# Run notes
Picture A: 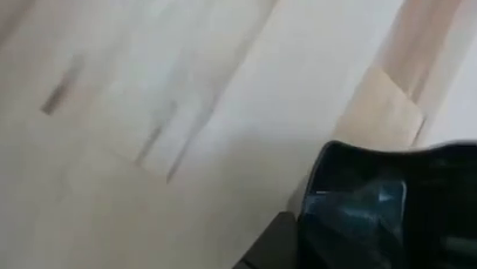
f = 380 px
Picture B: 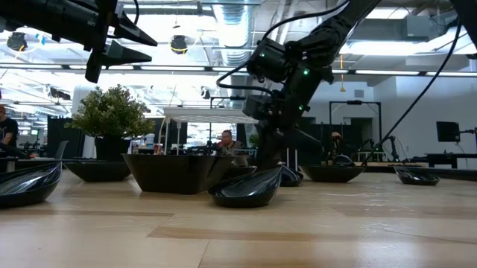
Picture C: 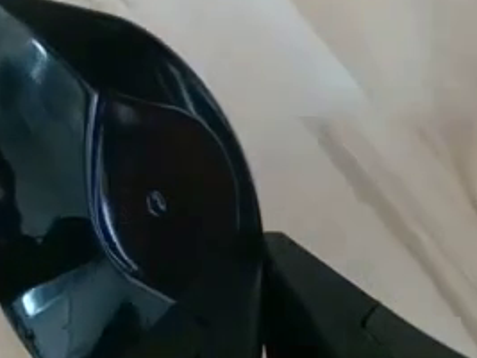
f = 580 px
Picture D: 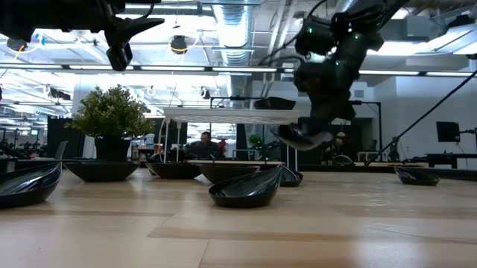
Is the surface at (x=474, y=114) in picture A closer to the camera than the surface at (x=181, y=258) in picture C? no
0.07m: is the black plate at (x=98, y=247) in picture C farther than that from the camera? yes
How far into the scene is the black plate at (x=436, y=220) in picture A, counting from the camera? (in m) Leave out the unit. 0.113
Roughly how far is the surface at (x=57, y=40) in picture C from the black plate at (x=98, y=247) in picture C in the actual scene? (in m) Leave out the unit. 0.041
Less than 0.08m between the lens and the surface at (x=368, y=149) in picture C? no
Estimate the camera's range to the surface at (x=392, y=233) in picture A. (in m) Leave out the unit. 0.115
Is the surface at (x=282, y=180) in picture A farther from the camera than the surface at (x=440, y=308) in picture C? no
